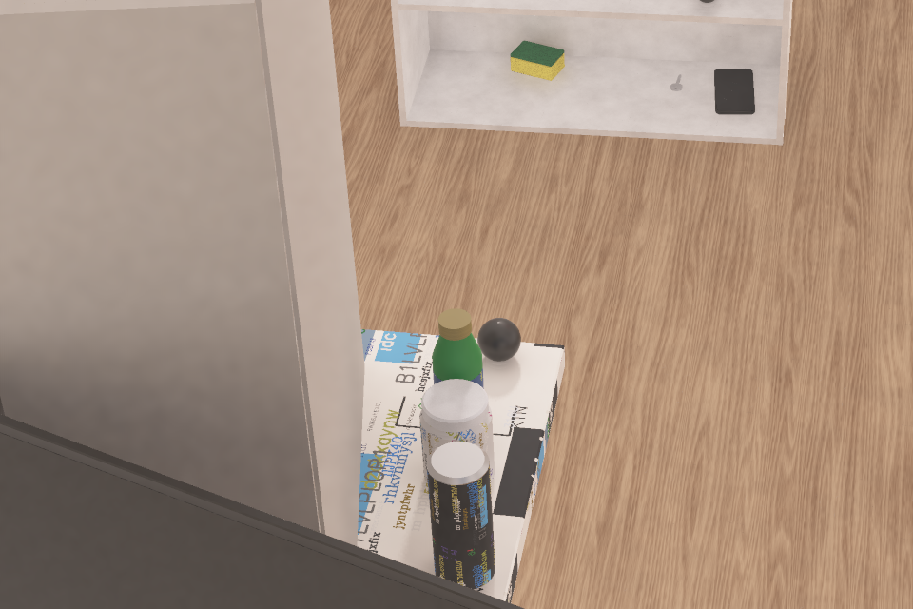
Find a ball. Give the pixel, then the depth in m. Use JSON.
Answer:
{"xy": [499, 339], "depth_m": 2.063}

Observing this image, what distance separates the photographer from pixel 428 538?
1.90 m

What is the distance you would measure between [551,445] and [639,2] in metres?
0.92

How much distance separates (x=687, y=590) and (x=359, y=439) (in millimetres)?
1110

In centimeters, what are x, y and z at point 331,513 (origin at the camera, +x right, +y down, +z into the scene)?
(-9.7, 16.2, 165.4)

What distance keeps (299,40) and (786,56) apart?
2278mm

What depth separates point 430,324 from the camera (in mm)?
3466

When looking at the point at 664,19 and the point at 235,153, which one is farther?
the point at 664,19

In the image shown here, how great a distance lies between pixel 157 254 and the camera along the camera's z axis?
1.43 metres

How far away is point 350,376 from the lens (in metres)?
1.91

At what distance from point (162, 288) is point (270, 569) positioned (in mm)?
219

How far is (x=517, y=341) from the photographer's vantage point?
207.3 centimetres

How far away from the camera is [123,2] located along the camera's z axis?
51.81 inches

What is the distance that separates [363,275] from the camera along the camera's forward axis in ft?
11.74

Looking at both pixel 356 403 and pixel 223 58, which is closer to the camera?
pixel 223 58

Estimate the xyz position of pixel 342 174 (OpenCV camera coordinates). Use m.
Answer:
(-0.102, -0.117, 1.917)

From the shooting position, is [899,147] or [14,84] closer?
[14,84]

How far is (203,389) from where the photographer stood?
1499mm
